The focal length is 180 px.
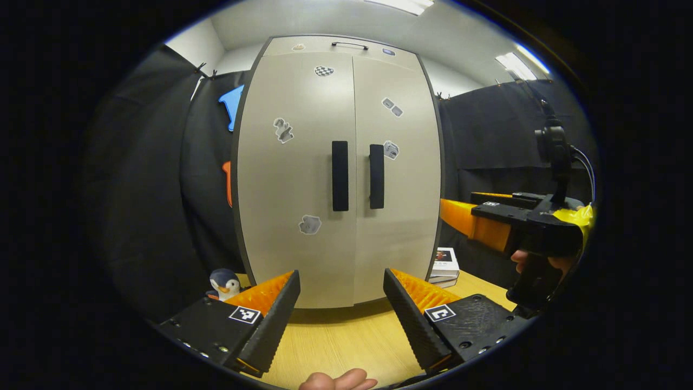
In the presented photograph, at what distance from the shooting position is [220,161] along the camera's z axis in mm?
581

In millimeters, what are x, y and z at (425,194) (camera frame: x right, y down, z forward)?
(172, -7, 341)

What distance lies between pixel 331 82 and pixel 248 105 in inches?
6.07

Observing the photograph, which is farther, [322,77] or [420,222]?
[420,222]

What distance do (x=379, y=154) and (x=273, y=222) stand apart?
0.21m

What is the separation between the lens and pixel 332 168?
0.25 m

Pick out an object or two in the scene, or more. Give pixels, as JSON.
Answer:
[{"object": "desk", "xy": [346, 341]}]

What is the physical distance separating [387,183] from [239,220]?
26.6cm

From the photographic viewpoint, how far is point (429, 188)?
1.129 feet

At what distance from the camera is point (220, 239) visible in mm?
600

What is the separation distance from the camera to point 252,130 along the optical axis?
229mm

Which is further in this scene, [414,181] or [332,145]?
[414,181]

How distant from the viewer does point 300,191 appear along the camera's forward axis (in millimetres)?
259

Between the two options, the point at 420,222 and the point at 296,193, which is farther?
the point at 420,222

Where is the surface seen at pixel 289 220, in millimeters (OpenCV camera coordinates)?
(-87, 41, 260)

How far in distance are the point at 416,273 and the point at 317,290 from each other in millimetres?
230

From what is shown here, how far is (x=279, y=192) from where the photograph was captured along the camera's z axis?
251mm

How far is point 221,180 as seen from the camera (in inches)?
23.10
